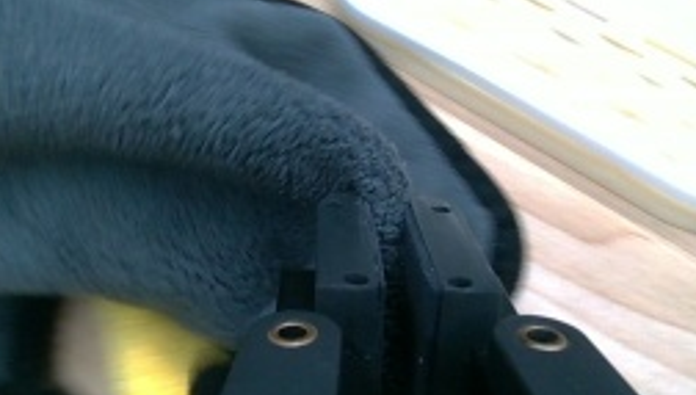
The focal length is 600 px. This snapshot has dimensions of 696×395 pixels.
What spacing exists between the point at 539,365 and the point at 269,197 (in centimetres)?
6.1

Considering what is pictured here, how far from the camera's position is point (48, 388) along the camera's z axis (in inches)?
4.46

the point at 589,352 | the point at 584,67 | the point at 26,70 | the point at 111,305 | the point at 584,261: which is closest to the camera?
the point at 589,352

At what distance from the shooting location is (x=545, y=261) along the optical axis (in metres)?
0.164

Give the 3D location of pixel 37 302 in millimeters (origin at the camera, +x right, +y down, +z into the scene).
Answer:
(-67, 23, 126)

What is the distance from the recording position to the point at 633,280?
0.164 metres

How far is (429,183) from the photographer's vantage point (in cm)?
17.2

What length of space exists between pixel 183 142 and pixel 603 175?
127 millimetres

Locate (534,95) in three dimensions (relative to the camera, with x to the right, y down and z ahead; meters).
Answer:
(0.056, -0.030, 0.181)

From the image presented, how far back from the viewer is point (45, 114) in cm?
10.4

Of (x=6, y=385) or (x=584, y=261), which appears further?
(x=584, y=261)

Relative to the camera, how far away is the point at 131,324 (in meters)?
0.127

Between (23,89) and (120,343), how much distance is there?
0.056m

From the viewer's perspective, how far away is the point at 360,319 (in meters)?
0.080

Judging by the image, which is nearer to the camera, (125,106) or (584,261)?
(125,106)

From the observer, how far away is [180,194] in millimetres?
115

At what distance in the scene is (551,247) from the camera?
0.167m

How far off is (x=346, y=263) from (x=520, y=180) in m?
0.109

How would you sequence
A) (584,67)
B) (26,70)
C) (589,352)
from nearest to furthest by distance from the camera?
(589,352)
(26,70)
(584,67)

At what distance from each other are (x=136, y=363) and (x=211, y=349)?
0.015 metres

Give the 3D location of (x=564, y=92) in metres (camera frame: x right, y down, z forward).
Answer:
(0.066, -0.032, 0.186)

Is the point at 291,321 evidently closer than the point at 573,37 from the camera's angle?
Yes

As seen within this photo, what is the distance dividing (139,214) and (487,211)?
0.096 meters
